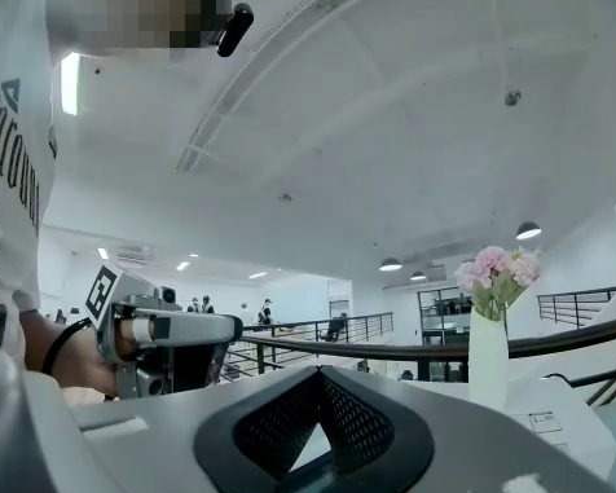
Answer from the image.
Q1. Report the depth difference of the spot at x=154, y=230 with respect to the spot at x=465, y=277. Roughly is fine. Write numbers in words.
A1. Two hundred twenty-five centimetres

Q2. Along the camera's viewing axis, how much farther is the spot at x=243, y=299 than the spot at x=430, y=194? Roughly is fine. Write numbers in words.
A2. Three hundred fifteen centimetres

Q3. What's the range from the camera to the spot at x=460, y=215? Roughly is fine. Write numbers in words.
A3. Four hundred twenty-six centimetres

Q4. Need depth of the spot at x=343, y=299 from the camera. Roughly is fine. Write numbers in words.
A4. Five hundred eighty-six centimetres

